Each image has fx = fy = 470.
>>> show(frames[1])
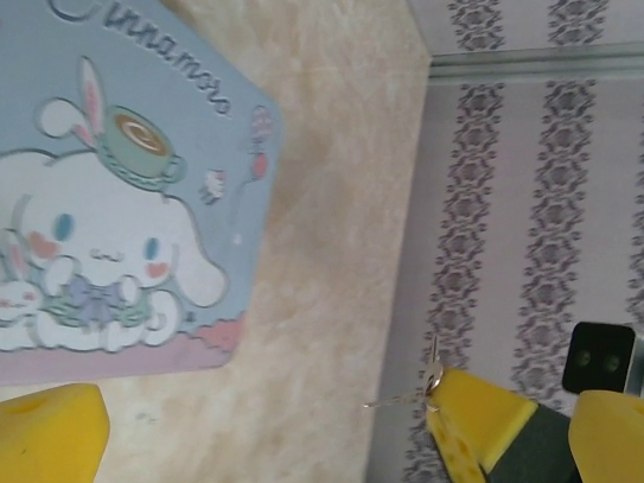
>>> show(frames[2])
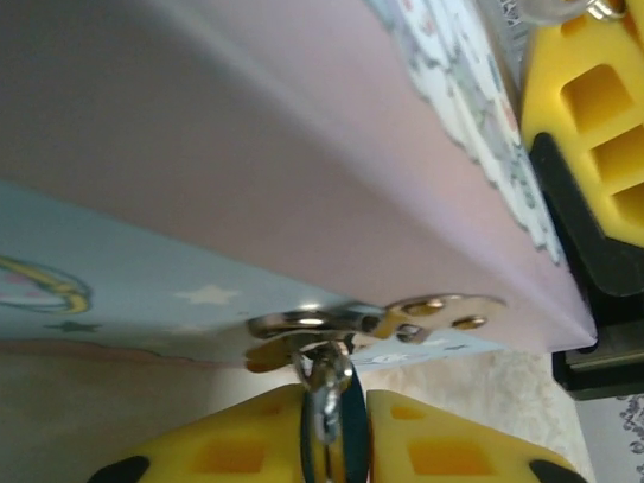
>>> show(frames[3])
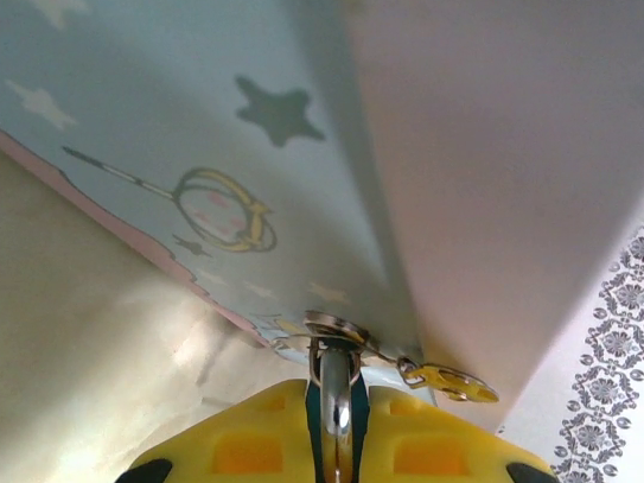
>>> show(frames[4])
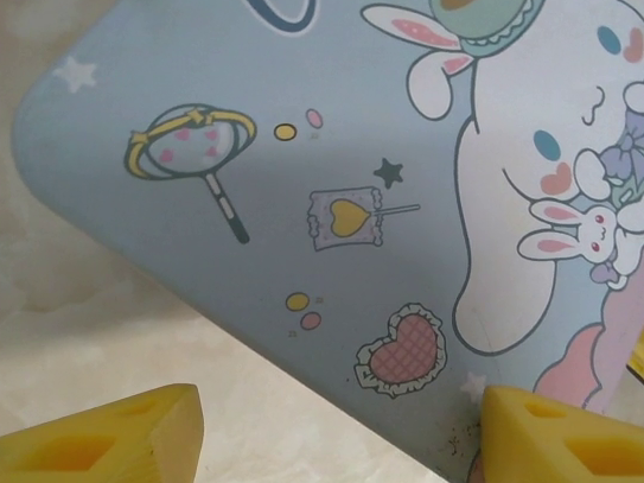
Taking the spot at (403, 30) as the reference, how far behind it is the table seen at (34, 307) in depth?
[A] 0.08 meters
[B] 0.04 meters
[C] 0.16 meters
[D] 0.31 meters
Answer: [B] 0.04 meters
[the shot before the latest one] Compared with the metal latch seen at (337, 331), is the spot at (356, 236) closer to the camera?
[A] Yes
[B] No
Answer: [A] Yes
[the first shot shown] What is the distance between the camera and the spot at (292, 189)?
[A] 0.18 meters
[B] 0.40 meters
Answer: [B] 0.40 meters
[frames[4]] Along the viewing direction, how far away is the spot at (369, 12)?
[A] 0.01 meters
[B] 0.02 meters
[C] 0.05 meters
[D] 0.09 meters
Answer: [D] 0.09 meters
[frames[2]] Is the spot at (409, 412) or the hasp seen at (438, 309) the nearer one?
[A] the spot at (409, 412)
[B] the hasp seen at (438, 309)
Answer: [B] the hasp seen at (438, 309)
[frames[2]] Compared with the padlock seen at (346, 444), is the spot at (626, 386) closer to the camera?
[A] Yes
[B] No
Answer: [B] No
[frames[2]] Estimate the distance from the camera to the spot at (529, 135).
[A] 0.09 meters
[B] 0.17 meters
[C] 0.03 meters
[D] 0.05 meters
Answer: [A] 0.09 meters
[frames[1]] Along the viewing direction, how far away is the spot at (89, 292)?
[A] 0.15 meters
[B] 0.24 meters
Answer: [A] 0.15 meters
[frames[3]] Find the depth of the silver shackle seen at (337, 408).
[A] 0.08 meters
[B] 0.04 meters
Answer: [A] 0.08 meters
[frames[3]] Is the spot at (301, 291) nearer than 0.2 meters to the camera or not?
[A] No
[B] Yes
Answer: [B] Yes
